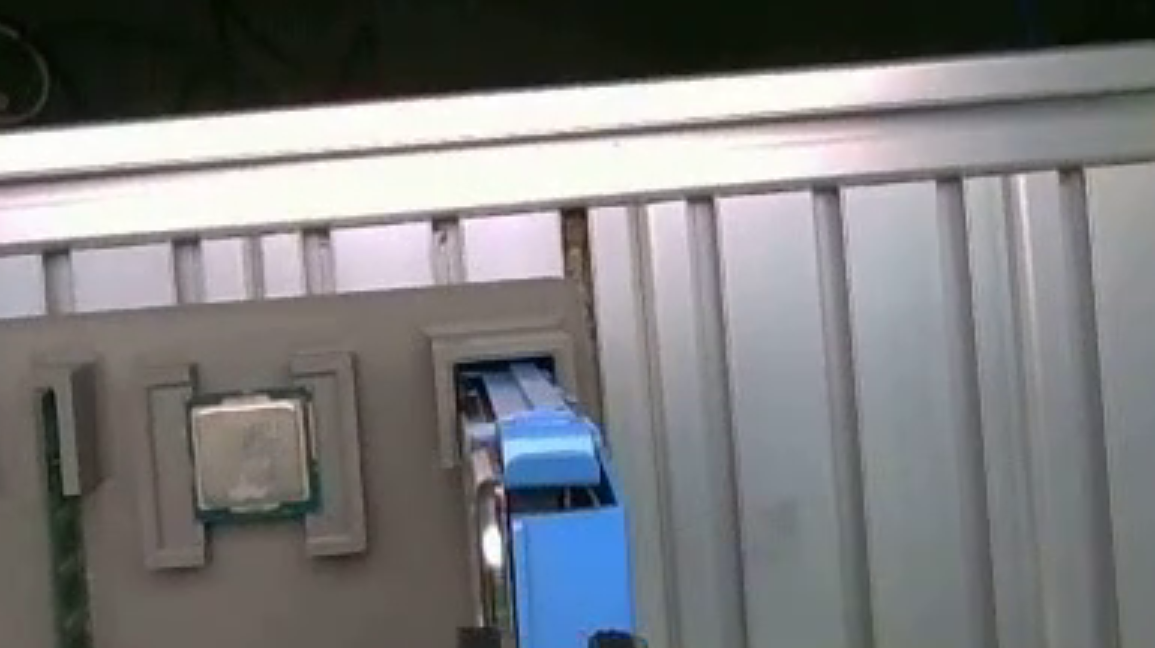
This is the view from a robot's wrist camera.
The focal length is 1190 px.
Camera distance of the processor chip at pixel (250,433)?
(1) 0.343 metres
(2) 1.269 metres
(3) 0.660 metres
(1)
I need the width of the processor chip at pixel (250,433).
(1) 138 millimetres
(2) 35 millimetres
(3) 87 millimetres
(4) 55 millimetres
(2)
